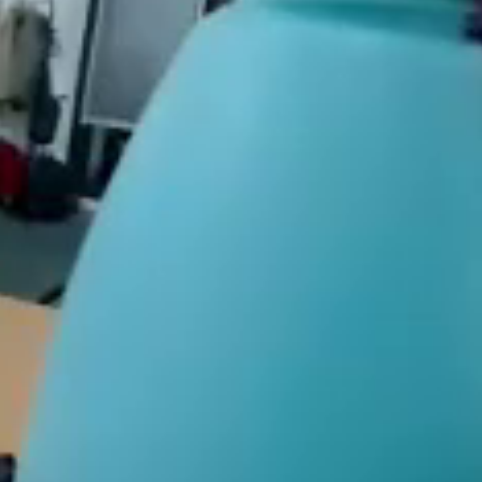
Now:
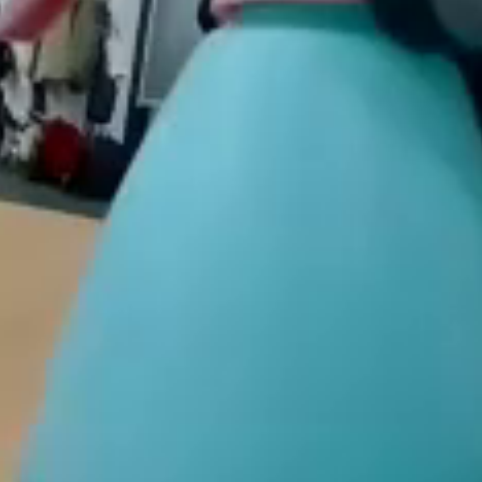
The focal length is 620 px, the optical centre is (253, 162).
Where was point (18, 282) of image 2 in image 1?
out of view
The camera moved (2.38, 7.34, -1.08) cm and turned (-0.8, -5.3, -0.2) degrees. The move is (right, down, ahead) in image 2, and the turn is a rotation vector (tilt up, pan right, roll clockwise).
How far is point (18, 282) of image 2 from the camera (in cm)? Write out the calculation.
Match in image 1: out of view, so can't triangulate
Depth ≈ 45.0 cm
